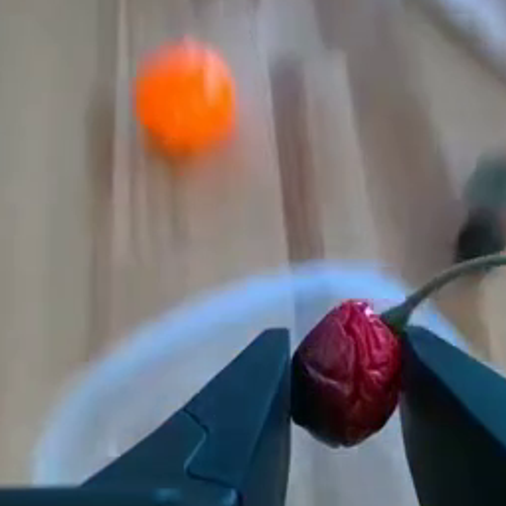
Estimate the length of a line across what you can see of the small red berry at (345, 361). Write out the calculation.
Actual size ≈ 2.2 cm
Opposite edges: (345, 301), (345, 445)
Apparent size = 445 - 301 = 144 px
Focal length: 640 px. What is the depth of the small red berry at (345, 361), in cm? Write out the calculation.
Depth = focal length * actual size / apparent size = 640 * 2.2 / 144 = 9.8 cm
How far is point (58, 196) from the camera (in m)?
0.326
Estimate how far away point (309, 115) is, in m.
0.346
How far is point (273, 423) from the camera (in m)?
0.078
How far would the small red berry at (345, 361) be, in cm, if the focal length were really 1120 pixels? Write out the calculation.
Depth = focal length * actual size / apparent size = 1120 * 2.2 / 144 = 17.1 cm
